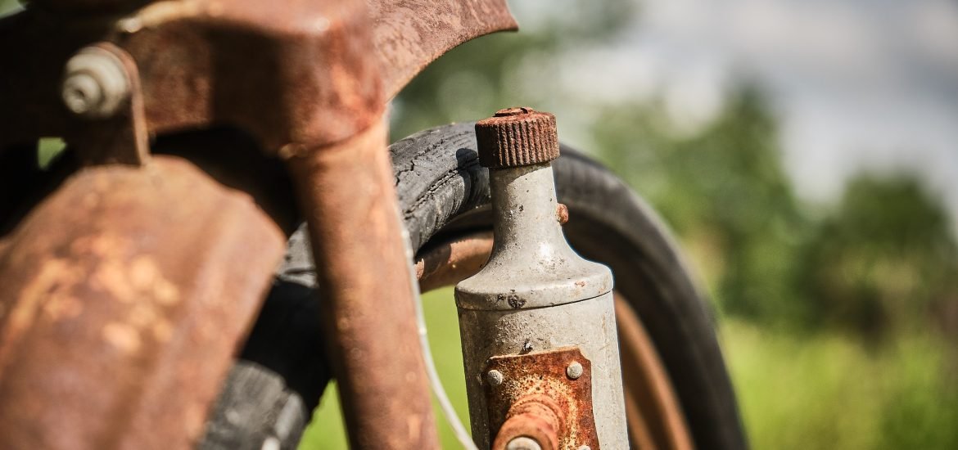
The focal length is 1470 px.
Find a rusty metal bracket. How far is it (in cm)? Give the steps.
Location: (116, 124)
Edges: (112, 163), (115, 45)
Span in pixels = √((115 − 112)² + (163 − 45)²) = 118 px
Actual span ≈ 2.5 cm
Depth = focal length × actual span / span in pixels = 1470 × 2.5 / 118 = 31.1 cm
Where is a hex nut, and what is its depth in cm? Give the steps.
Location: (94, 83)
Edges: (92, 118), (96, 47)
Span in pixels = √((96 − 92)² + (118 − 47)²) = 71 px
Actual span ≈ 1.5 cm
Depth = focal length × actual span / span in pixels = 1470 × 1.5 / 71 = 31.1 cm
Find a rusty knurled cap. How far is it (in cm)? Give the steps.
Location: (517, 138)
Edges: (477, 141), (558, 133)
Span in pixels = √((558 − 477)² + (141 − 133)²) = 81 px
Actual span ≈ 2.2 cm
Depth = focal length × actual span / span in pixels = 1470 × 2.2 / 81 = 39.9 cm
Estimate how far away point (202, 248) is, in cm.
30.2
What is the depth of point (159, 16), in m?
0.307
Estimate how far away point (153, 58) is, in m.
0.308
